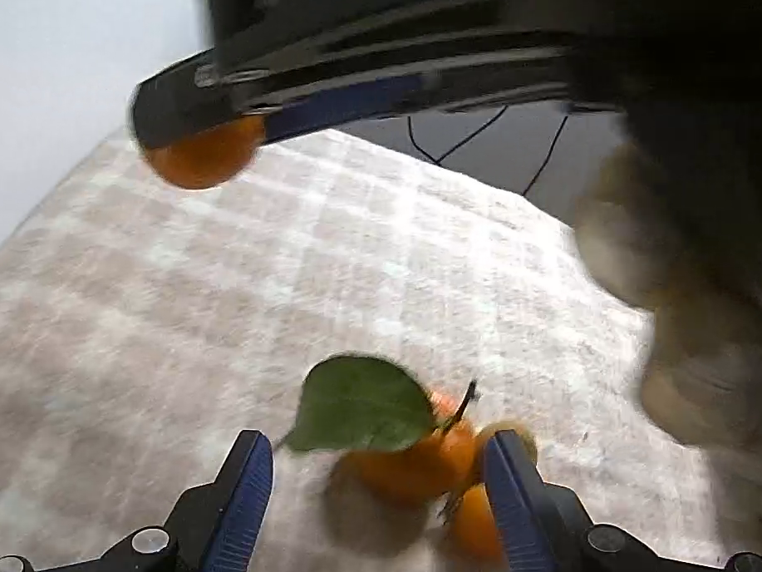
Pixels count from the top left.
Prompt: Jaw opening for the green leaf (millimetres)?
Response: Just about 36 millimeters.

Prompt: From the camera, how far is the green leaf (millimetres)?
Response: The green leaf sits about 134 millimeters away.

Prompt: Could you estimate how far the smaller orange @ column 211, row 156 is from the camera (millimetres)?
Response: 125 millimeters.

